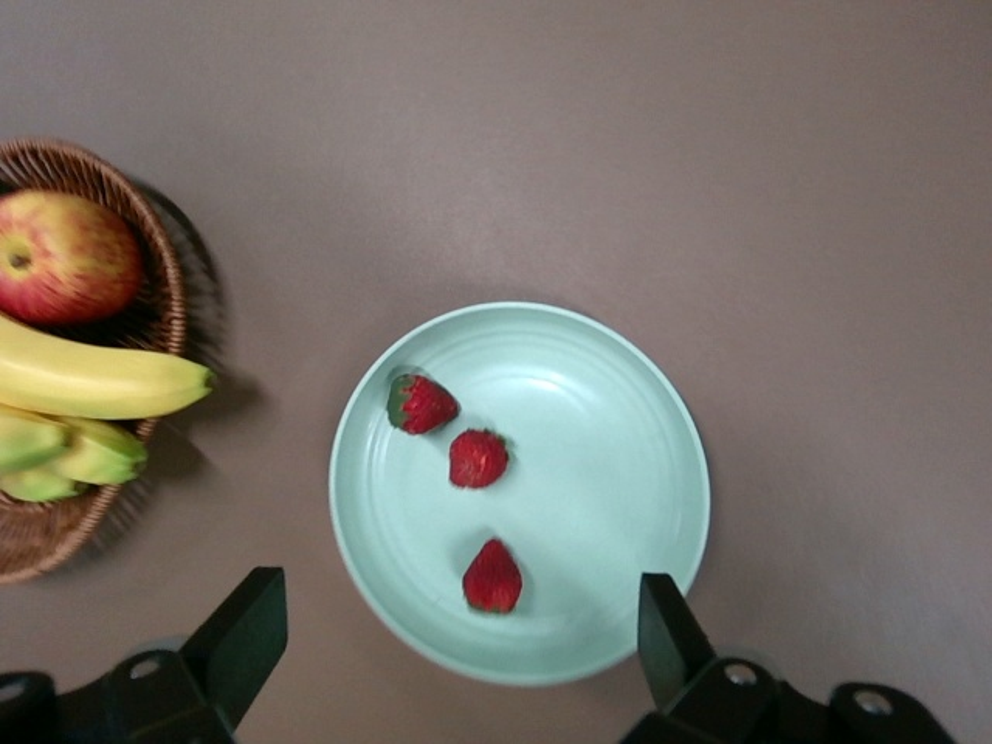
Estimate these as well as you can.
required lateral move for the pale mint-green plate near x=600, y=499	Right
Euclidean distance to the red strawberry near x=490, y=582 from fingertips	15.4 centimetres
the pale mint-green plate near x=600, y=499 forward distance from tips along the gripper's pointing direction	15.5 centimetres
